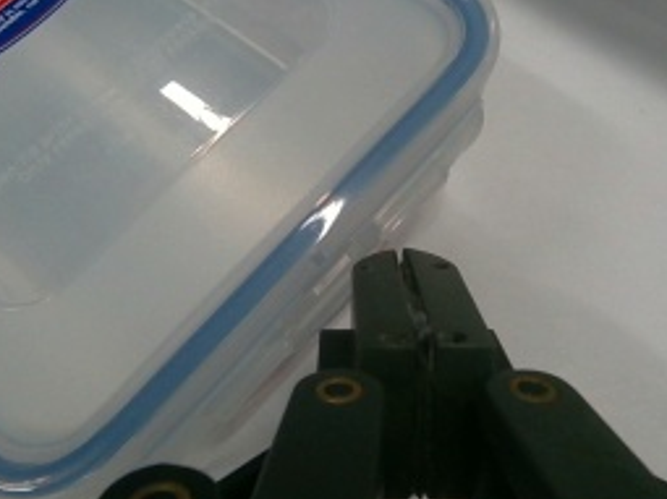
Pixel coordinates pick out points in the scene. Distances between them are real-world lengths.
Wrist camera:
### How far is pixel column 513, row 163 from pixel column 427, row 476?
About 120 millimetres apart.

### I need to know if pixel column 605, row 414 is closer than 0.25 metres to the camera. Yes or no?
yes

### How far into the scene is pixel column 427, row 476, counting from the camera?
It's 78 millimetres away.

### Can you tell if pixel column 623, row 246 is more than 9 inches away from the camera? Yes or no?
no

